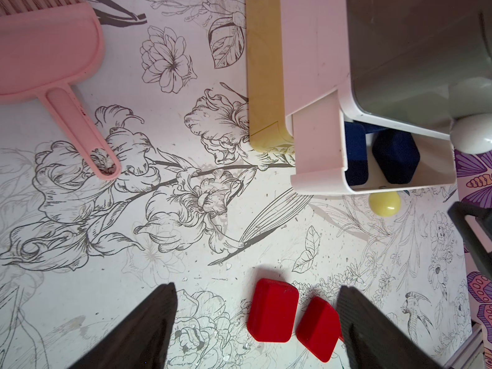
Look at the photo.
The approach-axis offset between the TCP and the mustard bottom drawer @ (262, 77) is 0.191 metres.
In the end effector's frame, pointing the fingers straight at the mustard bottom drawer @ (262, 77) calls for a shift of 0.003 metres to the right and 0.077 metres up.
